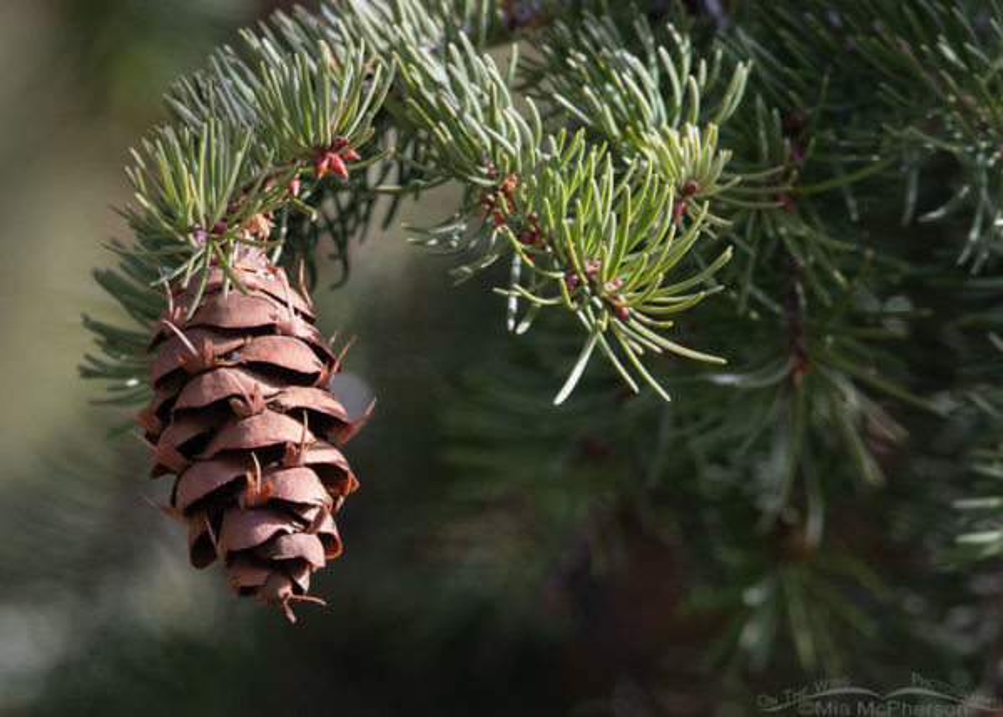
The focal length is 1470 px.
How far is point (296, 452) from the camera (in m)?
0.246
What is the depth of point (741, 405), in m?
0.326
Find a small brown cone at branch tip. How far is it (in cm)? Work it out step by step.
Pixel: (249, 430)
Endpoints: (249, 223), (293, 620)
Size in pixels = √((293 − 249)² + (620 − 223)²) = 399 px
Real size ≈ 6.8 cm
Distance = focal length × real size / size in pixels = 1470 × 6.8 / 399 = 25.1 cm
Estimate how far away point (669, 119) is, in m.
0.276
